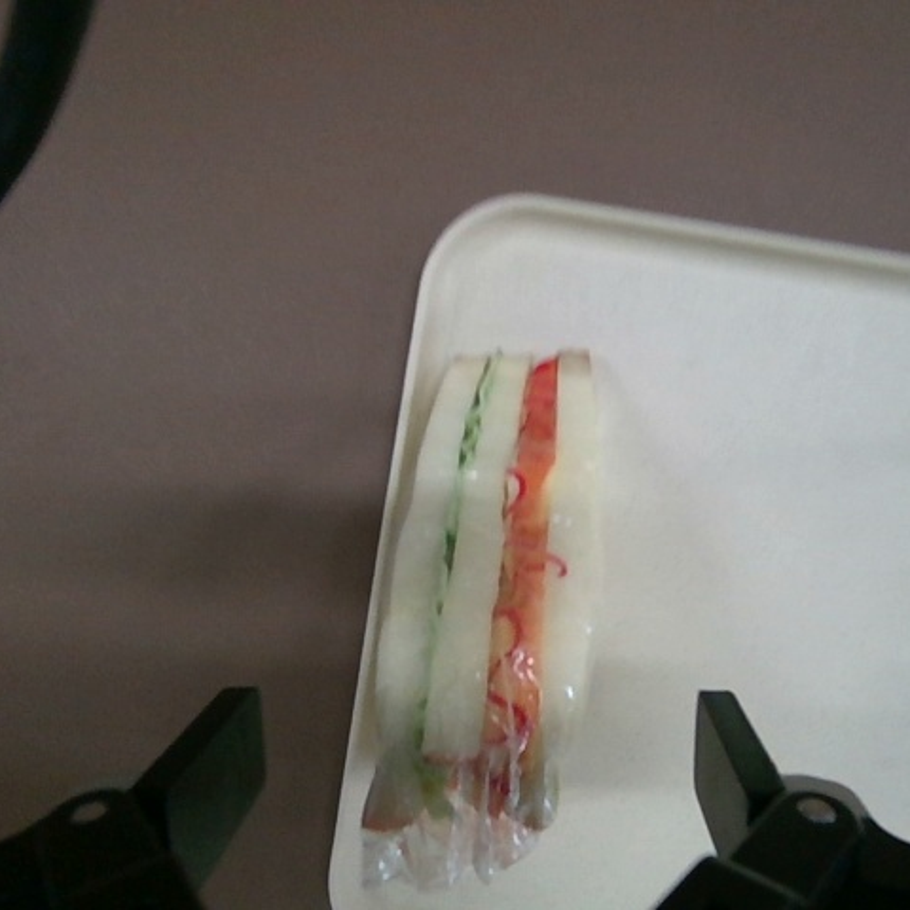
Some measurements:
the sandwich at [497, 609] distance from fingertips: 2.1 cm
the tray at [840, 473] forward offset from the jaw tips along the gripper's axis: 9.0 cm
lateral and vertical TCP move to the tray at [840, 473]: right: 11.4 cm, up: 3.5 cm
